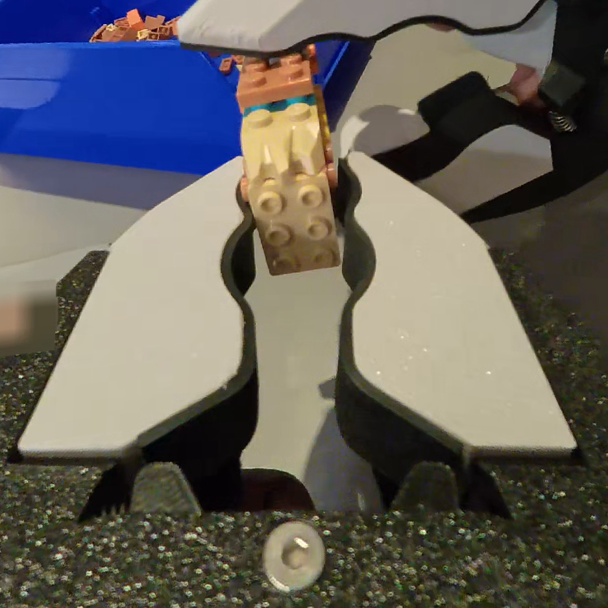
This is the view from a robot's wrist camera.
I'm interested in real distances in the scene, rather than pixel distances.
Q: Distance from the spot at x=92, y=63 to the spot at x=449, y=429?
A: I'd say 25 cm.
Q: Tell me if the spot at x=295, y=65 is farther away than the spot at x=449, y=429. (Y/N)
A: Y
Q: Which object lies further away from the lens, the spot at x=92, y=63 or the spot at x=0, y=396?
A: Probably the spot at x=92, y=63.
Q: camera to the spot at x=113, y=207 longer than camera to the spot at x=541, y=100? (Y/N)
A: Y
